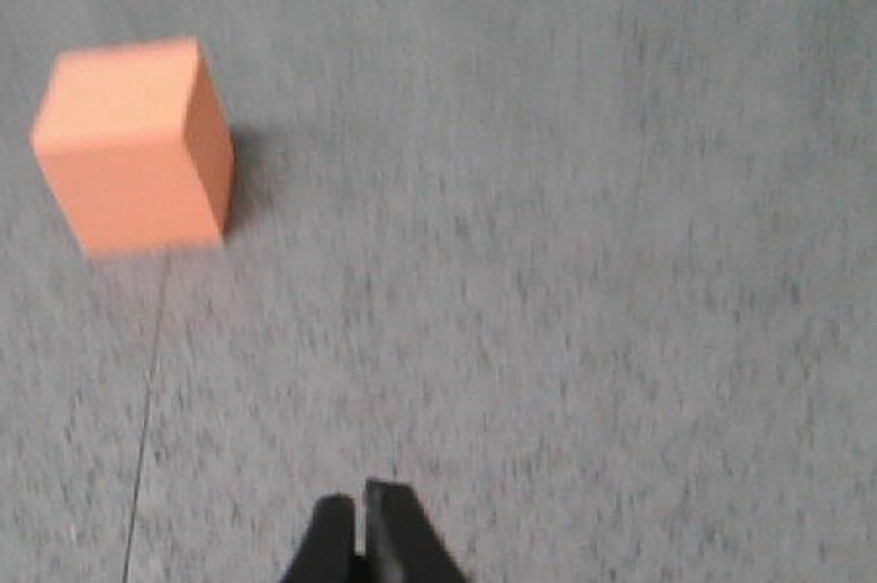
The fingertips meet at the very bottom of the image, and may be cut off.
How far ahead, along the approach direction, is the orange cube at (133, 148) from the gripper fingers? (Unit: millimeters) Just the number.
263
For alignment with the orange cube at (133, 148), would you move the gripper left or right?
left
